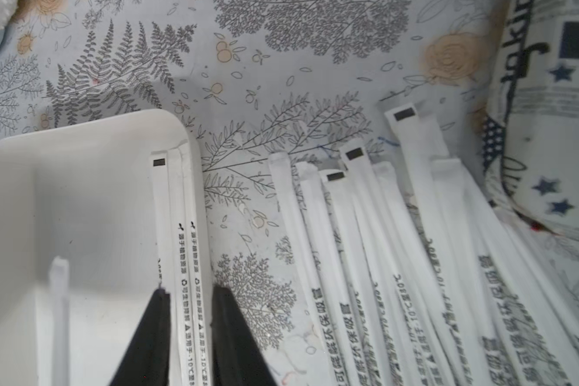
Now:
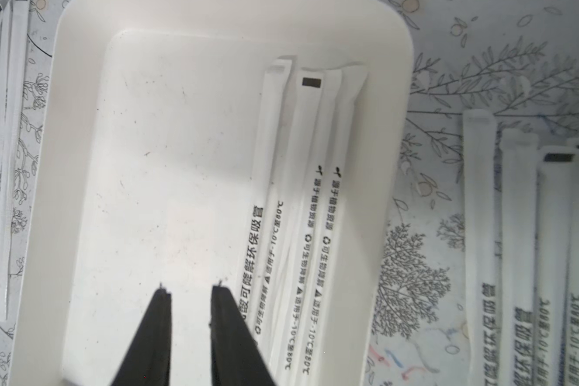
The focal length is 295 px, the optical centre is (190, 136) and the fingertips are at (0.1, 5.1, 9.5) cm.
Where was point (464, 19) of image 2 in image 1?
[252, 90]
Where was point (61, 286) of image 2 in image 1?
[25, 365]
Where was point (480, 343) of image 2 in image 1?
[323, 339]
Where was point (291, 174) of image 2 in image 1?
[163, 234]
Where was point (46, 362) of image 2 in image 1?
out of view
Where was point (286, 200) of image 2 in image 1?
[162, 257]
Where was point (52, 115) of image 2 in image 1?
out of view
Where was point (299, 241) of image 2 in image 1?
[178, 287]
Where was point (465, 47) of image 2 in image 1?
[258, 109]
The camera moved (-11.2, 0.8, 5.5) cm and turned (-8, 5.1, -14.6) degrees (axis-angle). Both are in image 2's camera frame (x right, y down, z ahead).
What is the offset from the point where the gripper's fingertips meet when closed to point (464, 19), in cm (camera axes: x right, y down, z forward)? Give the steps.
In image 1: (252, 90)
Lens distortion: small
Without the rotation = (252, 90) rotated by (8, -5.1, 14.6) degrees = (242, 62)
Disparity in x = 242 - 464 = -222 px
Pixels from centre = 242 - 190 = 52 px
Depth = (focal length · move right - pixels from centre · move ahead) / disparity = (295 · (-11.2) - 52 · 5.5) / (-222) = (-3304 - 286) / (-222) = -3590 / (-222) = 16.2 cm
Right of the camera ≈ 15.1 cm
Down from the camera ≈ -6.0 cm
From the fingertips = (right, down, depth) - fingertips = (15.1, -6.0, 16.2) - (0.1, 5.1, 9.5) = (15.0, -11.1, 6.7) cm
Is that point where the fingertips would close? no
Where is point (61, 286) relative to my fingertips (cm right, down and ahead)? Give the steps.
In image 1: (25, 365)
Lens distortion: small
Without the rotation = (25, 365) rotated by (8, -5.1, 14.6) degrees = (-43, 268)
Disparity in x = -43 - 61 = -104 px
Pixels from centre = -43 - 190 = -233 px
Depth = (focal length · move right - pixels from centre · move ahead) / disparity = (295 · (-11.2) - (-233) · 5.5) / (-104) = (-3304 - (-1281.5)) / (-104) = -2022.5 / (-104) = 19.4 cm
Right of the camera ≈ -8.5 cm
Down from the camera ≈ 9.2 cm
From the fingertips = (right, down, depth) - fingertips = (-8.5, 9.2, 19.4) - (0.1, 5.1, 9.5) = (-8.6, 4.1, 9.9) cm
Is that point where the fingertips would close? no
